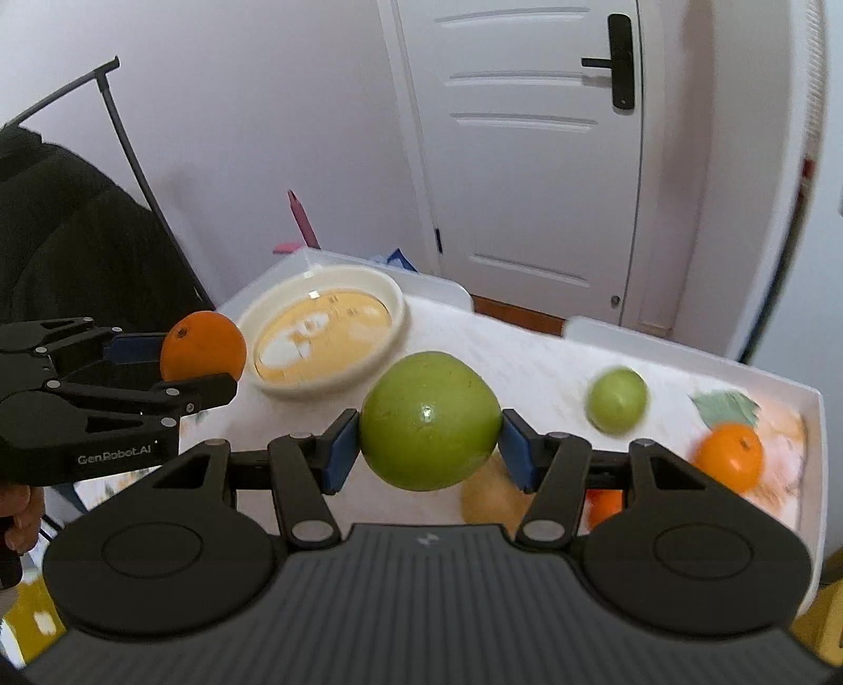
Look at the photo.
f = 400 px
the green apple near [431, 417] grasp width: 1.9 inches
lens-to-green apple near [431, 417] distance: 4.6 inches
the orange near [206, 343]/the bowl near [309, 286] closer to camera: the orange
